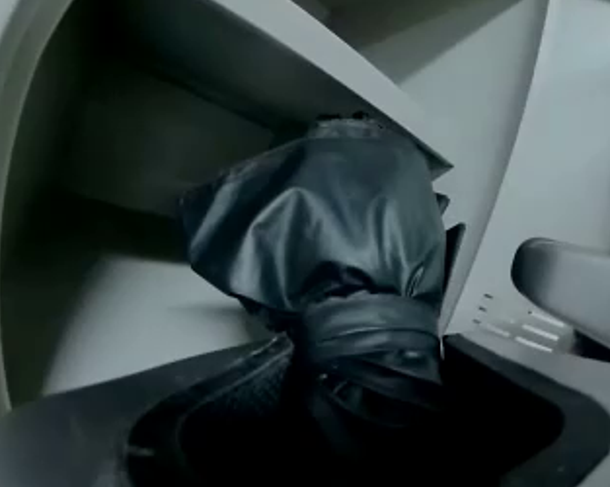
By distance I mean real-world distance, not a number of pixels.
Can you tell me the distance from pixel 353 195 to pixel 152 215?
426 mm

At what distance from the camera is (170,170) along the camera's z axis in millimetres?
442

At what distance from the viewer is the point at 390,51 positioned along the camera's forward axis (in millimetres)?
312

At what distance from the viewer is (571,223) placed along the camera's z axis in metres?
0.160

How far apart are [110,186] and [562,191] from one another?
53.8 centimetres

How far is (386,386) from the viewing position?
100 mm

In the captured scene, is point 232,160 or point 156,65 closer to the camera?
point 156,65

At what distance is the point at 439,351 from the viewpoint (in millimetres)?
105

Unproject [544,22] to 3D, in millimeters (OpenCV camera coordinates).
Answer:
(191, -179, 148)

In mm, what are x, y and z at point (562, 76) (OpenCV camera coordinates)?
(205, -131, 156)

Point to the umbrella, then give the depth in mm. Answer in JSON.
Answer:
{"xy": [324, 246], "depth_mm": 107}

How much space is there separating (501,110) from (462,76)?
0.061m

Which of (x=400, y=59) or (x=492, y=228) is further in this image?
(x=400, y=59)

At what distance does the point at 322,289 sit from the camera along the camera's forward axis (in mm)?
110

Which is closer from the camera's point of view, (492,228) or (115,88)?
(492,228)

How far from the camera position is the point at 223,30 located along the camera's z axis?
0.435ft

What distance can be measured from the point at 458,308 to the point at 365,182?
0.483ft

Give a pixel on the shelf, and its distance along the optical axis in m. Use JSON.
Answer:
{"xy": [267, 24], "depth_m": 0.113}

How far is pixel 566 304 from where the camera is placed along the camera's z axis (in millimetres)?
74
